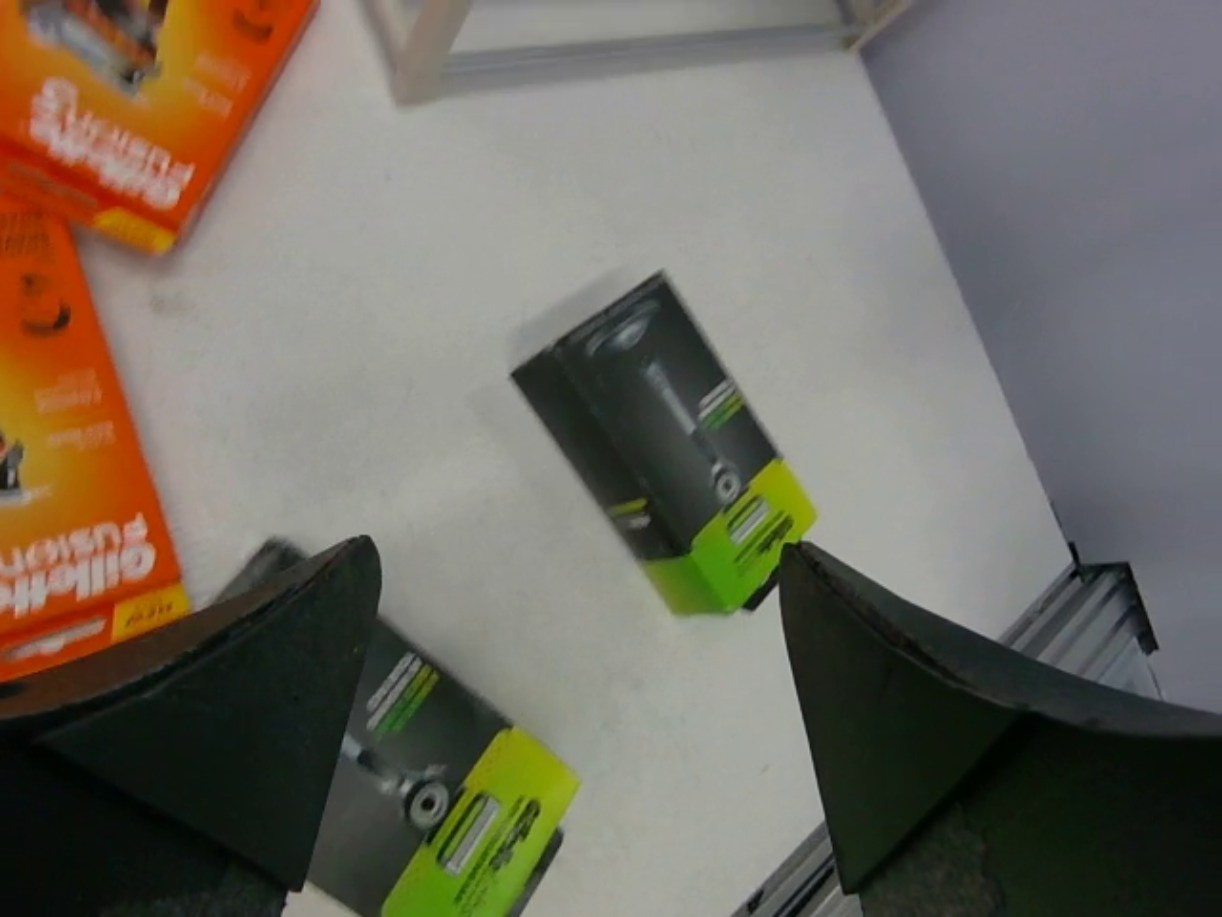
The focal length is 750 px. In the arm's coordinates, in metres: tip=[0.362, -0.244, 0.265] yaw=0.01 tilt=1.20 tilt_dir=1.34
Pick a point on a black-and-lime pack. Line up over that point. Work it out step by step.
Black-and-lime pack: pixel (659, 430)
Going straight down, the gripper lands at: (327, 610)
Gap right in the picture ≈ 0.157 m
Gap up in the picture ≈ 0.101 m
Picture right, in the arm's axes = (cos(yaw), sin(yaw)) = (cos(0.01), sin(0.01)) = (1.000, 0.010)
Picture up, in the arm's axes = (-sin(yaw), cos(yaw)) = (-0.010, 1.000)
Move = gap right · picture right + gap up · picture up = 0.157 · (1.000, 0.010) + 0.101 · (-0.010, 1.000) = (0.156, 0.103) m
Goal = tip + move = (0.362, -0.244) + (0.156, 0.103) = (0.518, -0.141) m
Length of the move = √(0.156² + 0.103²) = 0.187 m
Lined up to begin with (within 0.02 m)? 0.187 ≥ 0.02, so no
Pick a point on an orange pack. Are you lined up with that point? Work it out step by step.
Orange pack: pixel (128, 96)
Going straight down, the gripper lands at: (327, 610)
Gap right in the picture ≈ -0.115 m
Gap up in the picture ≈ 0.222 m
Picture right, in the arm's axes = (cos(yaw), sin(yaw)) = (cos(0.01), sin(0.01)) = (1.000, 0.010)
Picture up, in the arm's axes = (-sin(yaw), cos(yaw)) = (-0.010, 1.000)
Move = gap right · picture right + gap up · picture up = -0.115 · (1.000, 0.010) + 0.222 · (-0.010, 1.000) = (-0.117, 0.221) m
Goal = tip + move = (0.362, -0.244) + (-0.117, 0.221) = (0.245, -0.023) m
Length of the move = √((-0.117)² + 0.221²) = 0.250 m
Lined up (within 0.02 m)? 0.250 ≥ 0.02, so no
